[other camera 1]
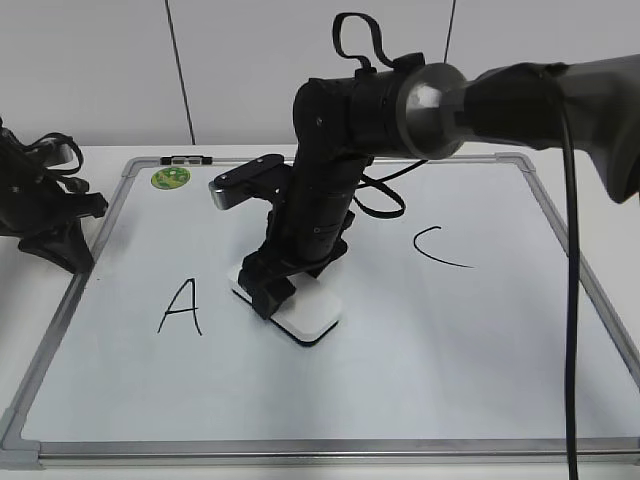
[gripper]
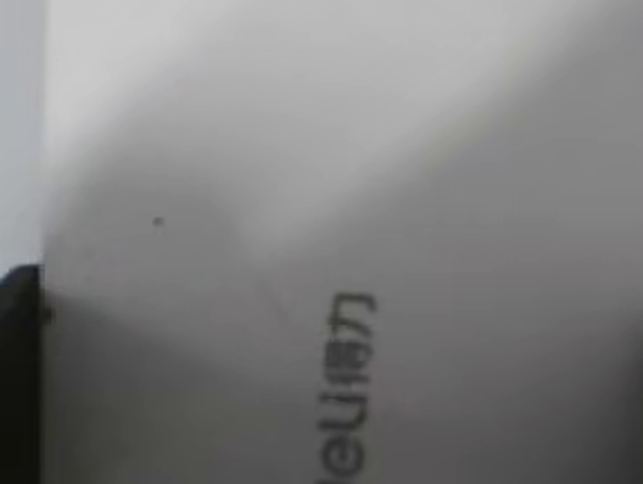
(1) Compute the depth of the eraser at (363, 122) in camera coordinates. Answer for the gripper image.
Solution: 10.1 centimetres
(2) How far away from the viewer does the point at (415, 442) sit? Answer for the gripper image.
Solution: 10.4 centimetres
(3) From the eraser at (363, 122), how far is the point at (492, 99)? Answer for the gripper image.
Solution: 1.2 centimetres
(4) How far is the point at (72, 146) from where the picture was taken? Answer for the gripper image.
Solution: 10.4 centimetres
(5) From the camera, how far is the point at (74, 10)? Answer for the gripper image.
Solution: 10.2 centimetres
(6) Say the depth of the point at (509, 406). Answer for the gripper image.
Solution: 10.4 centimetres
